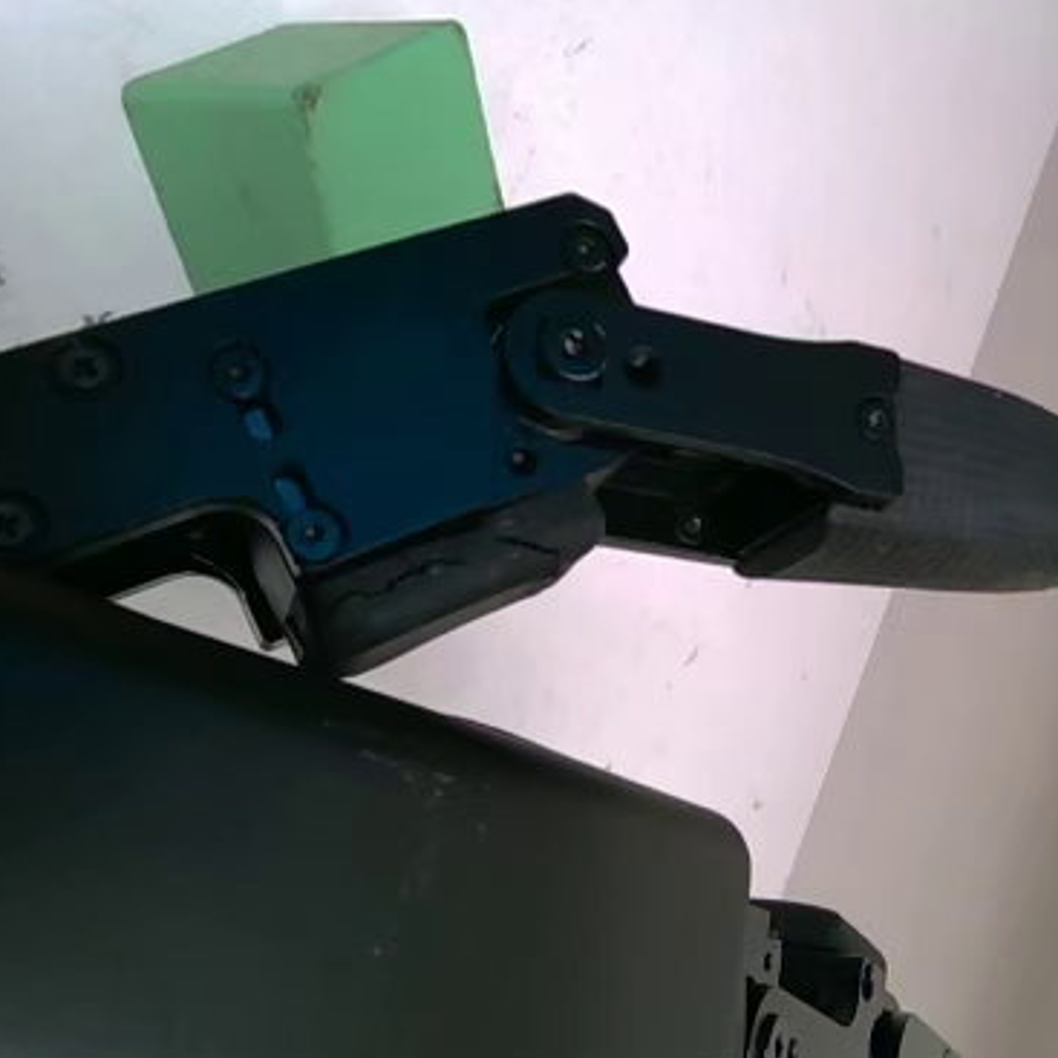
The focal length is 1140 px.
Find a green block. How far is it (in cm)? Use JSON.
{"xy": [298, 145], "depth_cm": 19.7}
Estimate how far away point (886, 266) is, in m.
0.583
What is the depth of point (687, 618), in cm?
47.7
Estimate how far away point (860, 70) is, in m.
0.501
